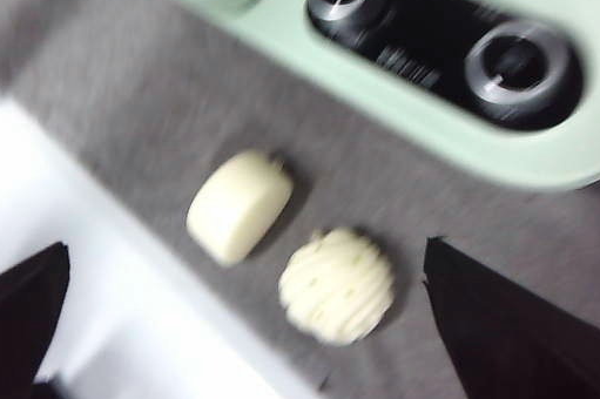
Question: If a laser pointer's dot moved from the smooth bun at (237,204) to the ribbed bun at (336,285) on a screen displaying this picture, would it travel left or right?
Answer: Right

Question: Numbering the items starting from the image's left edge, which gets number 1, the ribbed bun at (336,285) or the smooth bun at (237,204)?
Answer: The smooth bun

